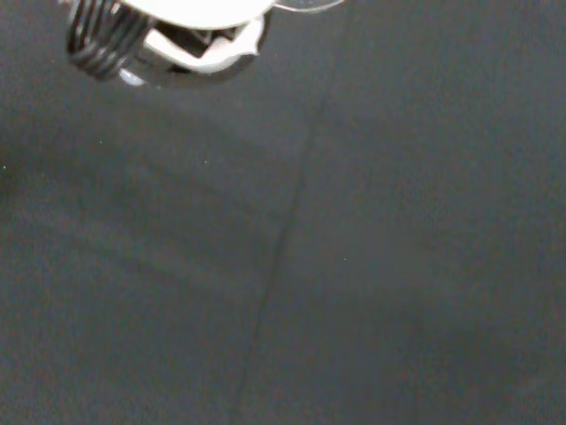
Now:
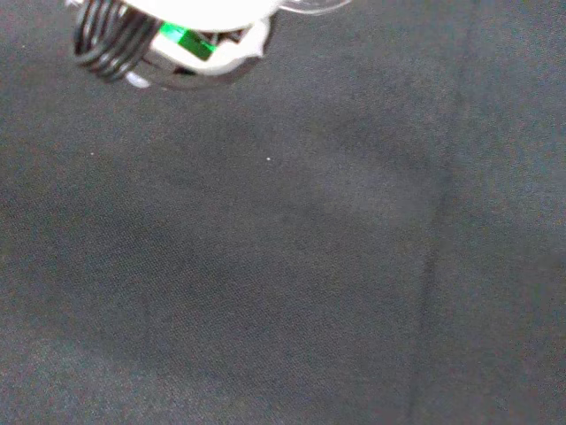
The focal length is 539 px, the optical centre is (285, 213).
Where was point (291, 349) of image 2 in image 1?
[209, 266]
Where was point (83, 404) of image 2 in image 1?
[97, 283]
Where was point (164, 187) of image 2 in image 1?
[143, 169]
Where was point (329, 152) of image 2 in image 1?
[238, 162]
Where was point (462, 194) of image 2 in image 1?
[305, 196]
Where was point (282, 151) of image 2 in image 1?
[212, 157]
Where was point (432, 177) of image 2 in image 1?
[291, 184]
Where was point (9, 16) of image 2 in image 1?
[40, 35]
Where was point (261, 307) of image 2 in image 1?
[195, 243]
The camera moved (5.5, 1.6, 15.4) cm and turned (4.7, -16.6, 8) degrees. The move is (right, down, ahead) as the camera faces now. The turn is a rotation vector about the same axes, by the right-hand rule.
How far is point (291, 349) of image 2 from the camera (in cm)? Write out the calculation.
Match in image 1: (209, 266)
Lens distortion: small
Corrected for the turn = (209, 266) rotated by (-4.7, 16.6, -8) degrees = (377, 311)
Shift in x = 377 - 291 = 86 px
Pixels from centre = 377 - 285 = 92 px
Depth = (focal length * move right - pixels from centre * move ahead) / shift = (539 * 5.5 - 92 * 15.4) / 86 = (2964.5 - 1416.8) / 86 = 1547.7 / 86 = 18.0 cm
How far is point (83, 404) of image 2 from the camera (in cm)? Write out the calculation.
Match in image 1: (97, 283)
Lens distortion: small
Corrected for the turn = (97, 283) rotated by (-4.7, 16.6, -8) degrees = (272, 338)
Shift in x = 272 - 83 = 189 px
Pixels from centre = 272 - 285 = -13 px
Depth = (focal length * move right - pixels from centre * move ahead) / shift = (539 * 5.5 - (-13) * 15.4) / 189 = (2964.5 - (-200.2)) / 189 = 3164.7 / 189 = 16.7 cm
